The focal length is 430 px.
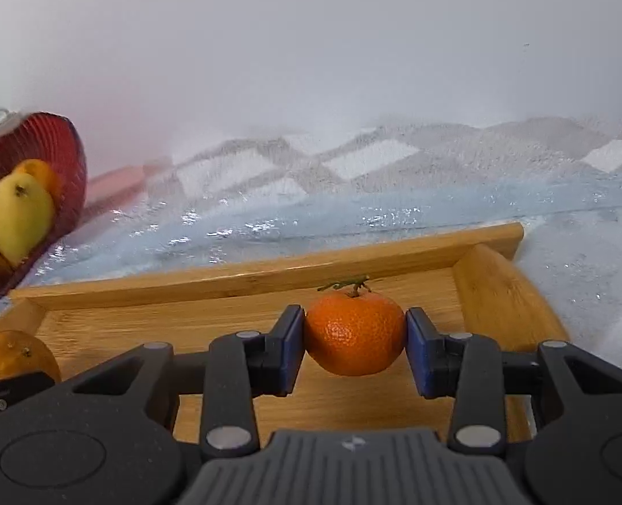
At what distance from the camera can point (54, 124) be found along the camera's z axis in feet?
1.286

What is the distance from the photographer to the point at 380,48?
1.363 ft

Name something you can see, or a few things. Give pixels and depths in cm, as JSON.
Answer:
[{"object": "tray", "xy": [268, 270], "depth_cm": 24.2}, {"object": "bright tangerine", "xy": [355, 333], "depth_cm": 12.7}]

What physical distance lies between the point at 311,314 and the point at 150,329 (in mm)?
151

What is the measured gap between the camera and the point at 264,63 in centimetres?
45.1

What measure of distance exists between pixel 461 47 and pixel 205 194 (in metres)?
0.305

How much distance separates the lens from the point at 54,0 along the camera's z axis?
421 mm

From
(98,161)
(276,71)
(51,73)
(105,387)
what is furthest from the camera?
(98,161)

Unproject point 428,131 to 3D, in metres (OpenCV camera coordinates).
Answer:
(0.123, -0.127, 0.426)

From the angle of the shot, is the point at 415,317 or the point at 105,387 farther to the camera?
the point at 415,317

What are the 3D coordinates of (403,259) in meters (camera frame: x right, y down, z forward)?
(0.050, 0.004, 0.228)

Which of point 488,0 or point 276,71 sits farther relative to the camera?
point 276,71

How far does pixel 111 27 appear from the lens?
1.452 feet

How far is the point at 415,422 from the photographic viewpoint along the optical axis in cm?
16.8

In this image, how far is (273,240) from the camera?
0.961 ft

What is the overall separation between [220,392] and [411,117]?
1.464 ft

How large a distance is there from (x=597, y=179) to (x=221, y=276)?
27.8cm

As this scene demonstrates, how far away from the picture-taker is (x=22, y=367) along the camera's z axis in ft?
0.582
